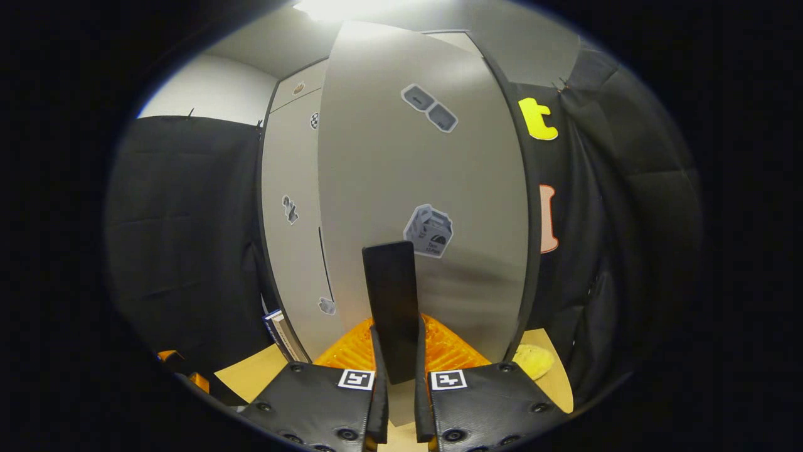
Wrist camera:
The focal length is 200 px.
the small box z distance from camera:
15.1 centimetres
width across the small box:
3.6 centimetres
